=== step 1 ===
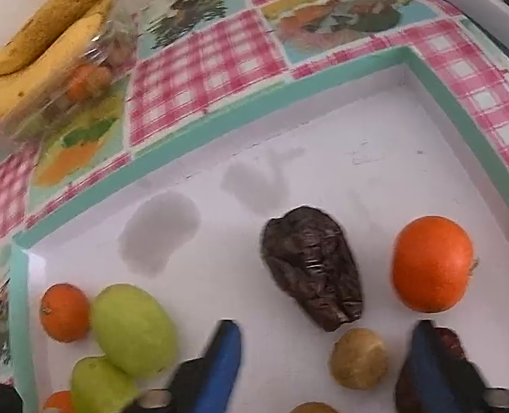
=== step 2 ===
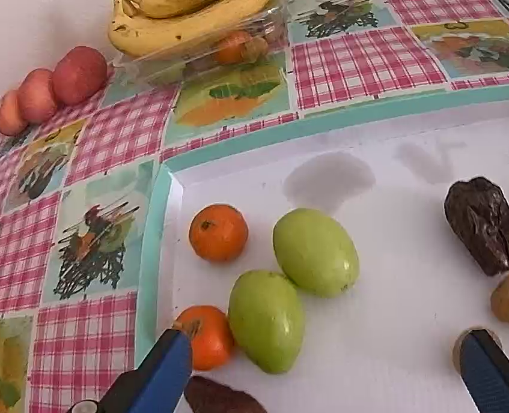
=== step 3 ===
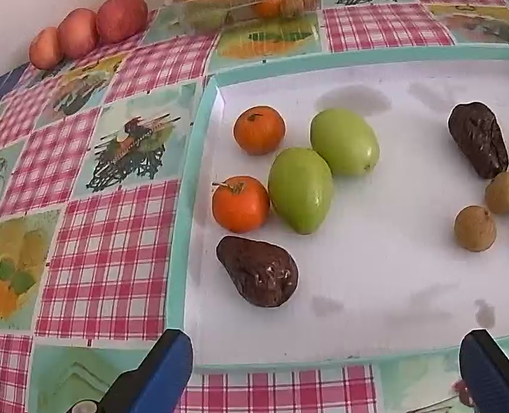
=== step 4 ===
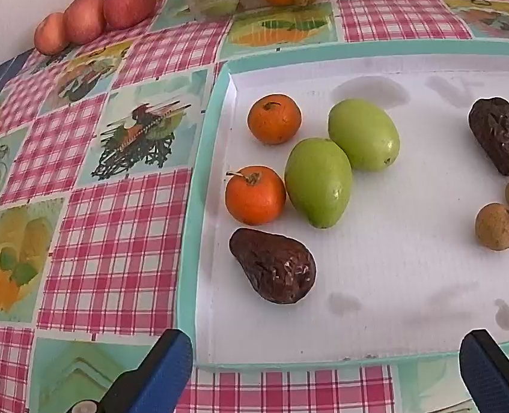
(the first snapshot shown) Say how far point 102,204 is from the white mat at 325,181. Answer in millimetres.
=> 144
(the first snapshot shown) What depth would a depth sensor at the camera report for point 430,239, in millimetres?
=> 125
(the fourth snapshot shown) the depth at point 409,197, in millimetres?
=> 213
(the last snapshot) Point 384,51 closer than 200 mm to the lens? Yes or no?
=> No.
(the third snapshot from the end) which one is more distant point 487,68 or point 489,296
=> point 487,68
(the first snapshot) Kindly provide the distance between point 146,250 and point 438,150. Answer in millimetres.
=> 176
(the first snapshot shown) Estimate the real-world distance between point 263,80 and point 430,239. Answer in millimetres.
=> 162
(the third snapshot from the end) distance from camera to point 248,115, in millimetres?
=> 303
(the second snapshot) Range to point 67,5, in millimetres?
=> 433
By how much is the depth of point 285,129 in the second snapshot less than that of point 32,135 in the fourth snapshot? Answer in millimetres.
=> 135
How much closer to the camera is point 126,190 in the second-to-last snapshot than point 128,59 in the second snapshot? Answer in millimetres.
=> 46
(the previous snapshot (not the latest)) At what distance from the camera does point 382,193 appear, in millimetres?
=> 228
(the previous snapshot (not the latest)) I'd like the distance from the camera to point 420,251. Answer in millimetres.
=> 200
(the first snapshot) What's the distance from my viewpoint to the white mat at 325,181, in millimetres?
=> 192
